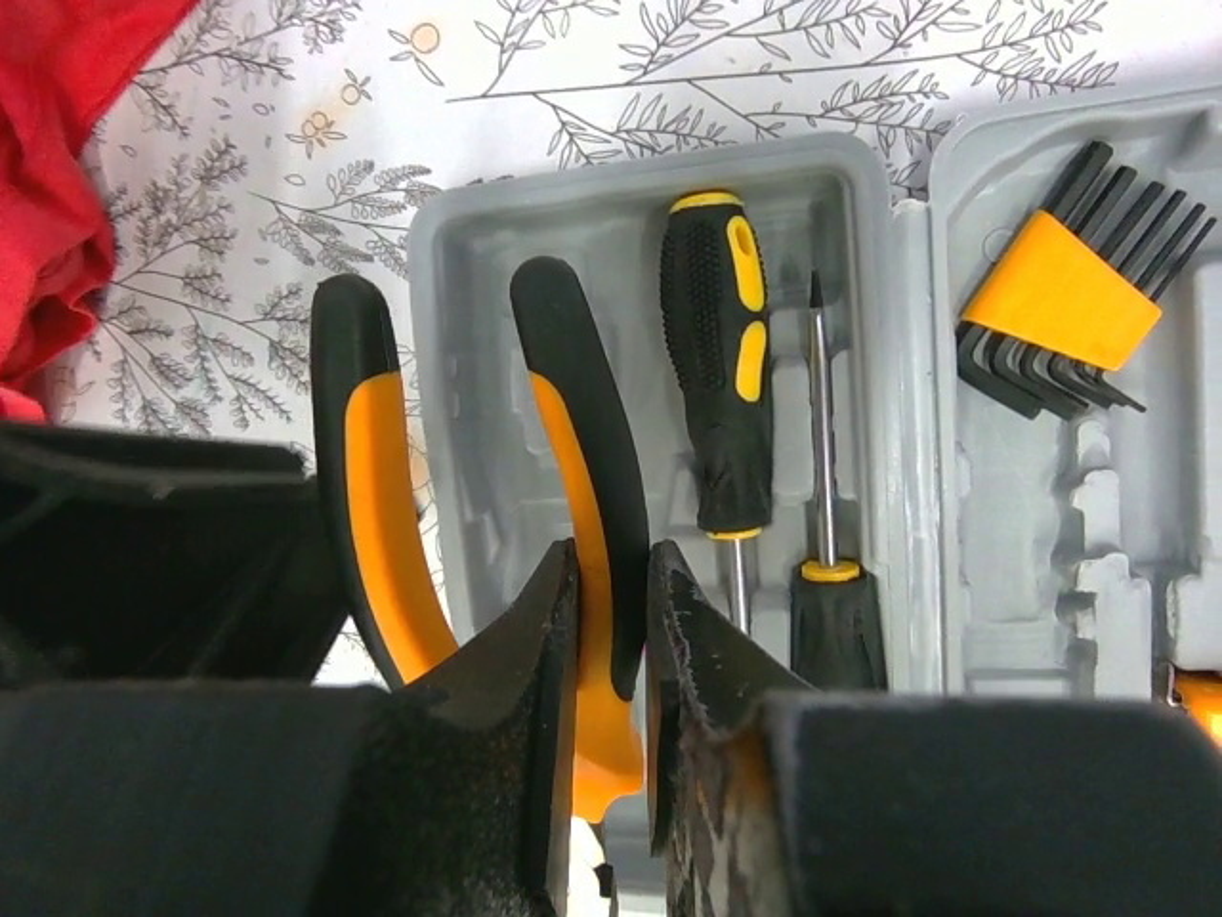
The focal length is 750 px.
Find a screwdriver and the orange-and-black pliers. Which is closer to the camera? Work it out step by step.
Screwdriver: at (715, 291), depth ≈ 17.4 cm
Orange-and-black pliers: at (354, 362), depth ≈ 12.6 cm
Comparison: 12.6 < 17.4
Closer to the camera: orange-and-black pliers
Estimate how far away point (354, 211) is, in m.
0.221
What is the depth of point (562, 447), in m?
0.129
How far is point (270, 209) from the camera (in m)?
0.227
